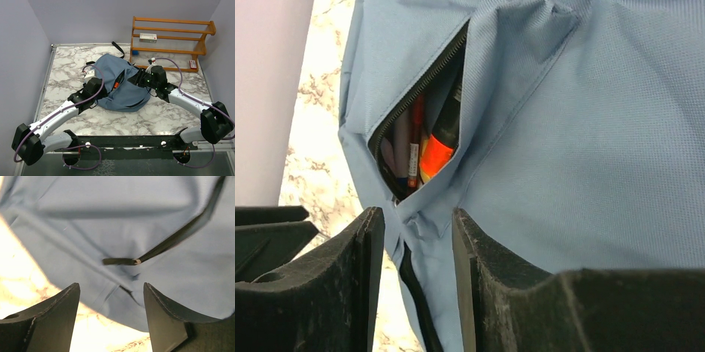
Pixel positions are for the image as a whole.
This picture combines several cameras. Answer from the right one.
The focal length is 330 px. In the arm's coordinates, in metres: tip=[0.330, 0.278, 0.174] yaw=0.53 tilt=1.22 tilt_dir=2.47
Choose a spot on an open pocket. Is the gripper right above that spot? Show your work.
Open pocket: at (417, 134)
Where the gripper would land: (525, 220)
Offset right in the picture ≈ -0.084 m
Offset up in the picture ≈ 0.076 m
Picture right, in the arm's axes = (cos(yaw), sin(yaw)) = (cos(0.53), sin(0.53)) = (0.863, 0.506)
Picture up, in the arm's axes = (-sin(yaw), cos(yaw)) = (-0.506, 0.863)
Move = offset right × picture right + offset up × picture up = -0.084 × (0.863, 0.506) + 0.076 × (-0.506, 0.863) = (-0.111, 0.023) m
Target = tip + move = (0.330, 0.278) + (-0.111, 0.023) = (0.219, 0.301) m
Distance to move = √((-0.111)² + 0.023²) = 0.113 m
Lined up (within 0.02 m)? 0.113 ≥ 0.02, so no
